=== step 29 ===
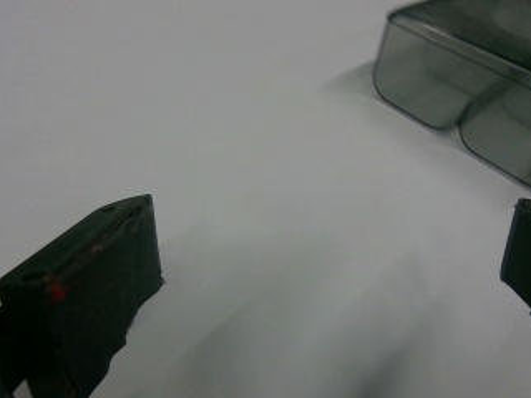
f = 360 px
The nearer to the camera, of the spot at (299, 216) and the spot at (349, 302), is the spot at (349, 302).
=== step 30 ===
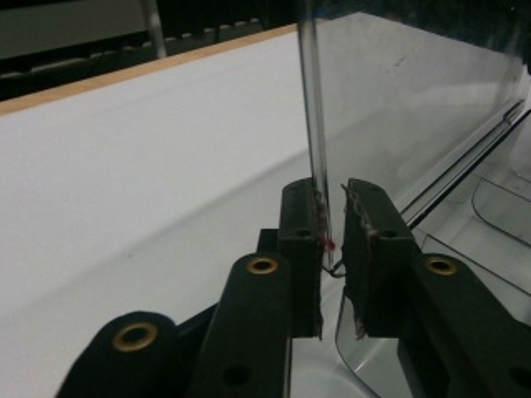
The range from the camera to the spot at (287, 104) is 0.30 m.
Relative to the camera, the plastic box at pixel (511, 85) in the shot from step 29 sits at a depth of 0.16 m.
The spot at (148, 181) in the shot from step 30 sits 0.23 m from the camera.
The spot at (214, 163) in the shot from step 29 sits 0.17 m from the camera.
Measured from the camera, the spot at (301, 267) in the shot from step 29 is 0.14 m away.
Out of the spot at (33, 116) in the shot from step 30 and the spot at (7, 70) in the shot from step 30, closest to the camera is the spot at (33, 116) in the shot from step 30.
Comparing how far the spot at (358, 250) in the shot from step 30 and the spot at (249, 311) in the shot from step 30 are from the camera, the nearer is the spot at (249, 311) in the shot from step 30.
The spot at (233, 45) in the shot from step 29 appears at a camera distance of 0.25 m.
